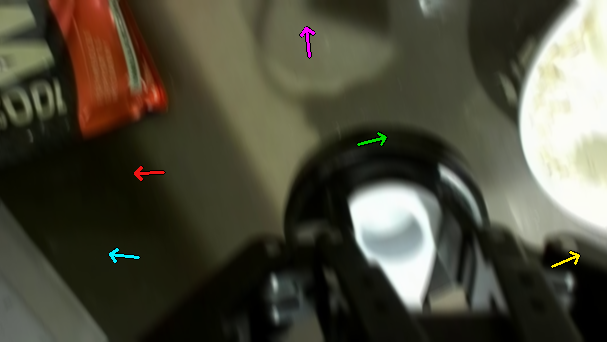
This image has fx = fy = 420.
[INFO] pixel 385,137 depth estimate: 0.172 m
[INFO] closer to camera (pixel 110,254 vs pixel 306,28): pixel 306,28
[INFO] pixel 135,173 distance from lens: 0.470 m
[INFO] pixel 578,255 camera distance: 0.113 m
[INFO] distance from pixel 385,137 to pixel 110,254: 0.395 m
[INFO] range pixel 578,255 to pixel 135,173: 0.441 m
